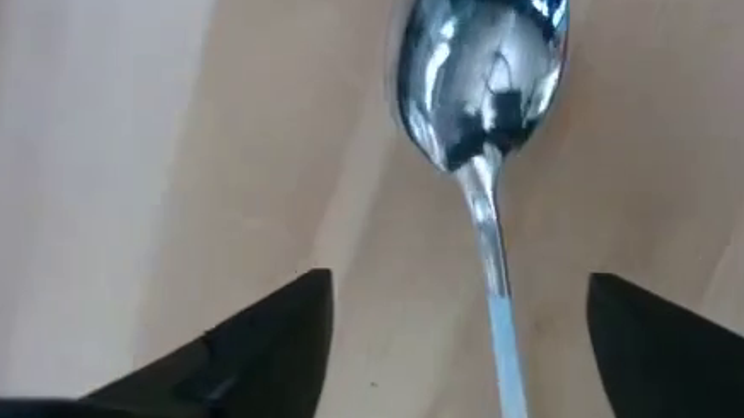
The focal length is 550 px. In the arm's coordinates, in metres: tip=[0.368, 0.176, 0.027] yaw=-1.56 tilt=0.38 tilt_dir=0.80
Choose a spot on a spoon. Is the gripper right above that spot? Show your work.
Spoon: pixel (482, 62)
Where the gripper would land: (482, 273)
Offset right in the image: about 0.003 m
Offset up in the image: about 0.048 m
Image right, in the arm's axes = (cos(yaw), sin(yaw)) = (cos(-1.56), sin(-1.56)) = (0.011, -1.000)
Image up, in the arm's axes = (-sin(yaw), cos(yaw)) = (1.000, 0.011)
Move = offset right * image right + offset up * image up = 0.003 * (0.011, -1.000) + 0.048 * (1.000, 0.011) = (0.048, -0.002) m
Goal = tip + move = (0.368, 0.176) + (0.048, -0.002) = (0.416, 0.174) m
Length of the move = sqrt(0.048^2 + (-0.002)^2) = 0.048 m
Lined up (within 0.02 m)? 0.048 >= 0.02, so no
